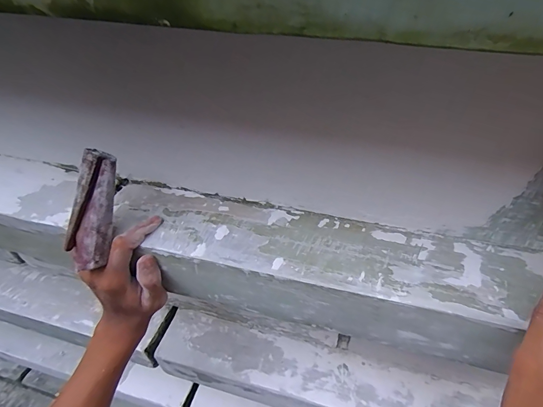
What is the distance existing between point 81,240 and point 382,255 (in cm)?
28.1

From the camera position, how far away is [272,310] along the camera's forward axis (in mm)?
329

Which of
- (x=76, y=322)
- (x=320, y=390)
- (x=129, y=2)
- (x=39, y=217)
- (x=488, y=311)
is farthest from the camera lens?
(x=76, y=322)

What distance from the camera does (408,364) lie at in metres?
0.495

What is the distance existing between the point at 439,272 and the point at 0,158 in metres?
0.535

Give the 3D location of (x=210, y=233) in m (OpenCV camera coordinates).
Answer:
(-0.060, 0.030, 0.331)

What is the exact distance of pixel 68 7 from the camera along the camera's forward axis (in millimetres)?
168

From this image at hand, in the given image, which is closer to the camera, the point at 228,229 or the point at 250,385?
the point at 228,229

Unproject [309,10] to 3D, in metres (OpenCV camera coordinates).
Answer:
(0.016, -0.080, 0.136)

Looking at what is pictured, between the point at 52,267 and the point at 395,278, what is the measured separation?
0.638 meters

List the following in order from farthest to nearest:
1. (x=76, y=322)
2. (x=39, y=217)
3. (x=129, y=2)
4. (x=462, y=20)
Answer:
(x=76, y=322)
(x=39, y=217)
(x=129, y=2)
(x=462, y=20)

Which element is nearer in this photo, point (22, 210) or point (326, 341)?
point (22, 210)

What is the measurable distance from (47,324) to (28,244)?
254 millimetres

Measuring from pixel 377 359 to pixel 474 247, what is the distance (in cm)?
28.3

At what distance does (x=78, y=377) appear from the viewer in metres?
0.349

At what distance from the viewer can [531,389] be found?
0.197 m

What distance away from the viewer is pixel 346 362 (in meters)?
0.501

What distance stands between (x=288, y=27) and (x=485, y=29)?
77 mm

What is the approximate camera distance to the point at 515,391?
20.5 cm

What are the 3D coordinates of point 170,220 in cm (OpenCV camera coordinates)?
(-10.4, 1.8, 34.6)

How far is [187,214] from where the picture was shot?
35.4 cm

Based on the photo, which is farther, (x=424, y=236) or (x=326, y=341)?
(x=326, y=341)

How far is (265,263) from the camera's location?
0.986ft
